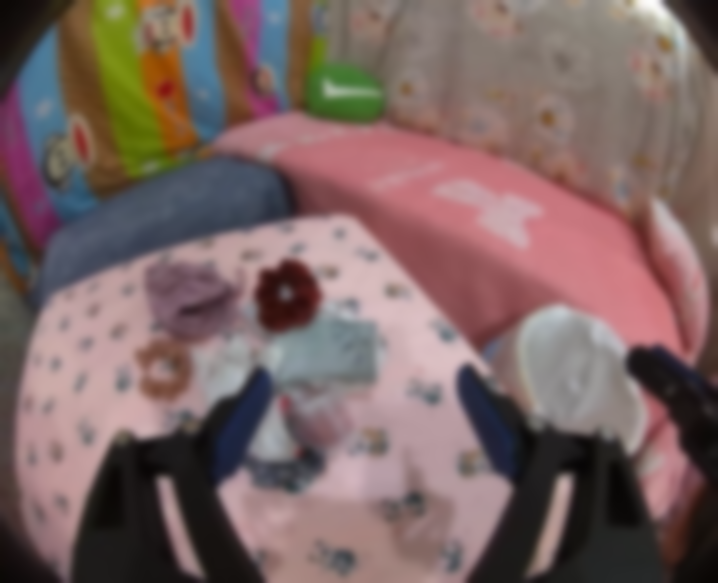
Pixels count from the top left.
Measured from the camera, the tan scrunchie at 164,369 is 23.0 cm away.
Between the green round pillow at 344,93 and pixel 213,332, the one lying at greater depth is the green round pillow at 344,93.
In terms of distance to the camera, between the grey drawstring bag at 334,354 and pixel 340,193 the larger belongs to pixel 340,193.
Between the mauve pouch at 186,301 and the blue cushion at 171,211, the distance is 41.4 cm.
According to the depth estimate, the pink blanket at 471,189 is 55.5 cm from the camera.
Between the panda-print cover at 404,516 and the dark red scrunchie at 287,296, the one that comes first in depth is the panda-print cover.
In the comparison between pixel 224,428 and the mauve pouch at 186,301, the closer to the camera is pixel 224,428.
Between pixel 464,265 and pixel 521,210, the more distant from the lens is pixel 521,210.
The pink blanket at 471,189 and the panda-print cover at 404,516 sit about 60.3 cm from each other.
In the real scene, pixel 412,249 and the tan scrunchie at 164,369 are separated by 43.0 cm, point to point.
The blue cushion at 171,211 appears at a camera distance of 49.4 cm.
